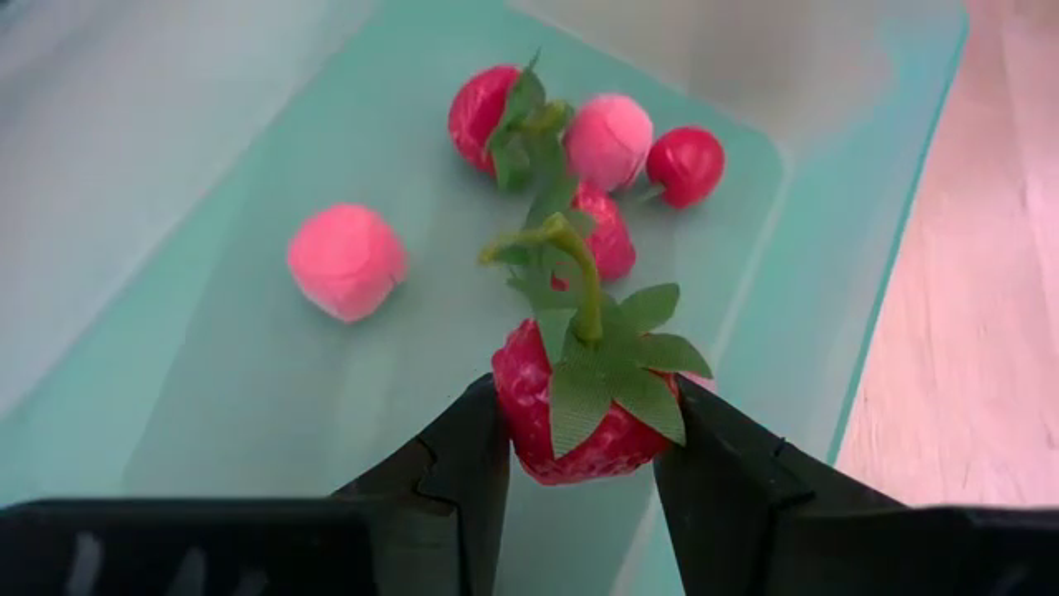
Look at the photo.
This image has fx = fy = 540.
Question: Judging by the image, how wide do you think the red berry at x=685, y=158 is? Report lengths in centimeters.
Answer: ~2.3 cm

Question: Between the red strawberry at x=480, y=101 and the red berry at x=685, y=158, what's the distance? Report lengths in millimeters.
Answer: ~68 mm

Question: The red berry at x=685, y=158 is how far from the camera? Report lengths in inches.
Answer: ~6.9 in

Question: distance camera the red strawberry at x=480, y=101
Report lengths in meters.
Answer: ~0.165 m

